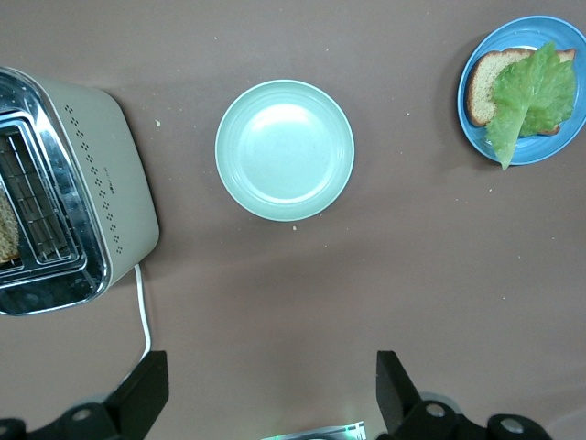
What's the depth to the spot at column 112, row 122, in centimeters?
It's about 45.1 cm away.
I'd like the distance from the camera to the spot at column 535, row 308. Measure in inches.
It's about 23.8 in away.
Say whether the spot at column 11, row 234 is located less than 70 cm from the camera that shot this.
yep
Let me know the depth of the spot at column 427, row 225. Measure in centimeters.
Looks like 56.4 cm.
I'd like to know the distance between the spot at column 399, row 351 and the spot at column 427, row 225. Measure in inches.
Somewhere around 9.1 in.
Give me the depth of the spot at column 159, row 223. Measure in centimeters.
It's 54.9 cm away.
